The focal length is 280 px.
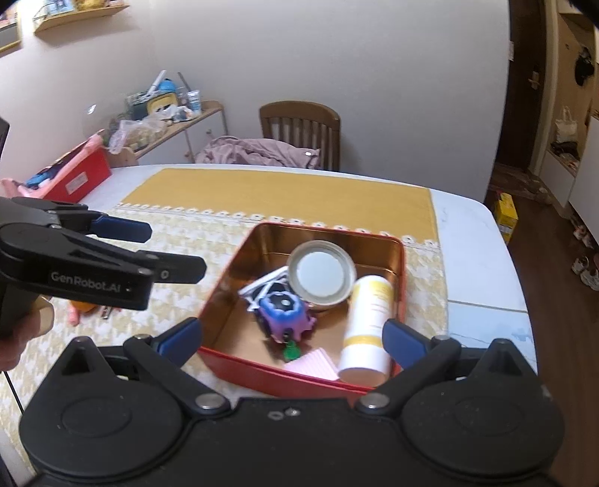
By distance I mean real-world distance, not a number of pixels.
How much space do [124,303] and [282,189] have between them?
44.3cm

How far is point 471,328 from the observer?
0.27 meters

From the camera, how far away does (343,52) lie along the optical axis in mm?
884

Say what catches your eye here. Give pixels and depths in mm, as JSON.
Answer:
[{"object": "pink ridged block", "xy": [315, 365], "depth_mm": 252}, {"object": "yellow-and-white bottle", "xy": [367, 322], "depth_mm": 237}, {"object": "jar", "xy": [322, 274], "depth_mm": 303}, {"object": "purple toy", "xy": [286, 313], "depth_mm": 251}, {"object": "counter", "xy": [472, 240], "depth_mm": 380}]

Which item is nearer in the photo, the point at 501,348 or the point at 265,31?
the point at 501,348

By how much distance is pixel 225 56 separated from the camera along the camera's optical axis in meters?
1.01

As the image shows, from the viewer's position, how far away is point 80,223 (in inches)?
6.53

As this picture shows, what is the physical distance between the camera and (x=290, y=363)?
0.850ft

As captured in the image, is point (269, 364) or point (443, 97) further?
point (443, 97)

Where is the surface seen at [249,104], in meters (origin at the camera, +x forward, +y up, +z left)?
(1.156, 0.709, 0.208)

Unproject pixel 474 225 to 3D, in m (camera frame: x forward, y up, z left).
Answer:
(0.406, 0.052, -0.311)

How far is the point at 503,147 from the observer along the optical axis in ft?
6.54

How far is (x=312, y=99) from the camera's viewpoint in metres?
1.06

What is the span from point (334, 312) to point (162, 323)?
0.21 meters

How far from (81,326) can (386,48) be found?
4.076 feet

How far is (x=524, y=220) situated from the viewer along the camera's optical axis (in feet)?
5.06

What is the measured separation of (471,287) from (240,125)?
126.1cm
